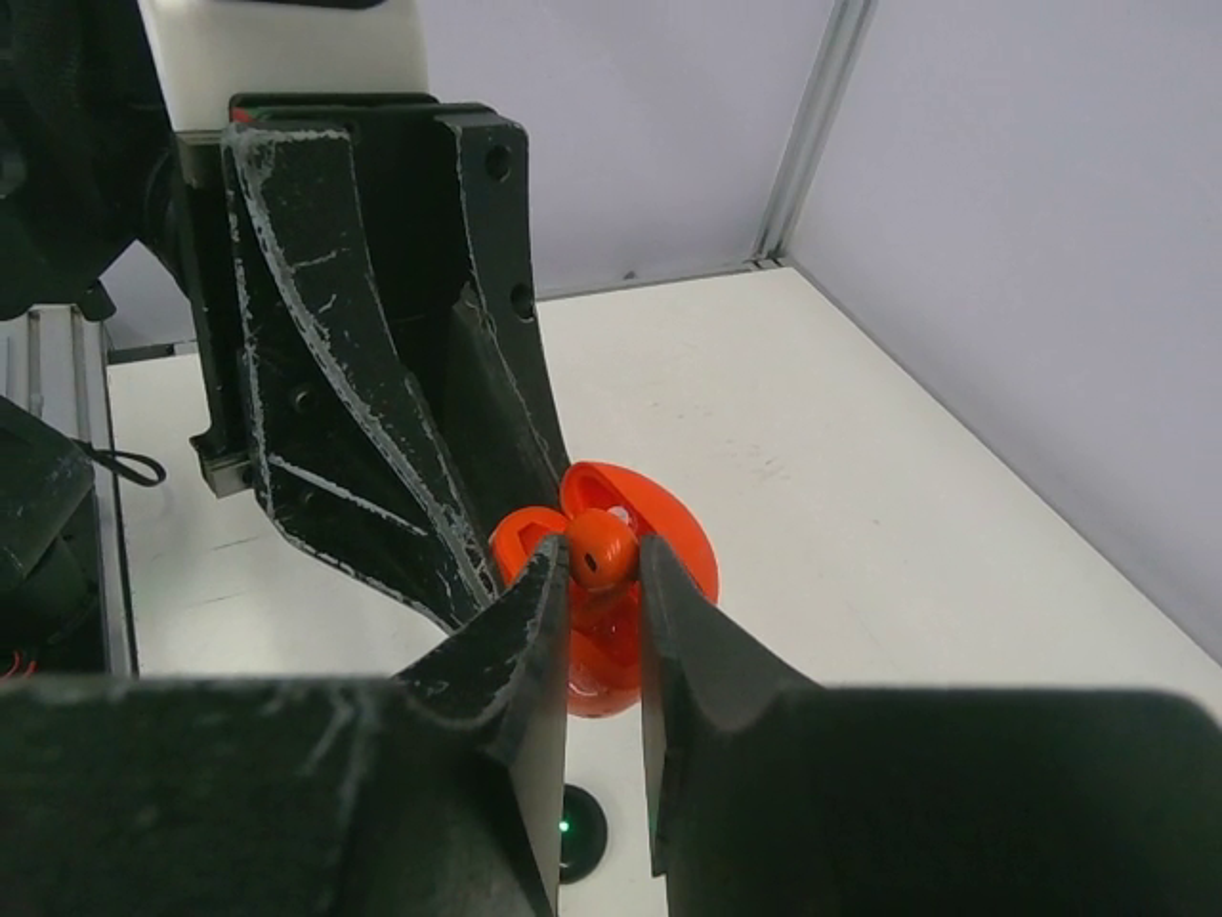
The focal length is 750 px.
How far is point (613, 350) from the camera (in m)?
0.705
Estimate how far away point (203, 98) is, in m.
0.150
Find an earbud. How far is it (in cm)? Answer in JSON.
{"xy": [604, 547], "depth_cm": 14.1}
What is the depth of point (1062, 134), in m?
0.610
